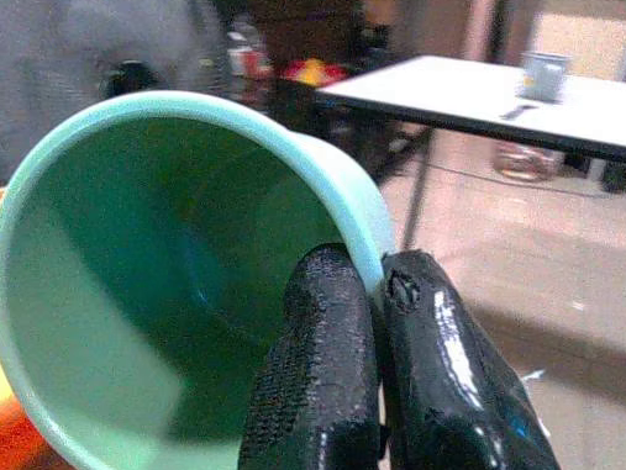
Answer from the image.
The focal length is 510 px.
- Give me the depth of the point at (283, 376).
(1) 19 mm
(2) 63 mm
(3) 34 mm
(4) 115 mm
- (2)
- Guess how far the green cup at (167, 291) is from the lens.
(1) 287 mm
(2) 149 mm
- (2)
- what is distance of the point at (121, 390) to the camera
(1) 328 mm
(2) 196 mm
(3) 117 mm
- (3)
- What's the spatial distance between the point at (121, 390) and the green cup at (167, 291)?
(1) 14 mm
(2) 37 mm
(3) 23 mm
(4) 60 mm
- (2)
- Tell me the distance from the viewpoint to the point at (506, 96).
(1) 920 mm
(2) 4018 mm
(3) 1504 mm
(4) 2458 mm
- (1)
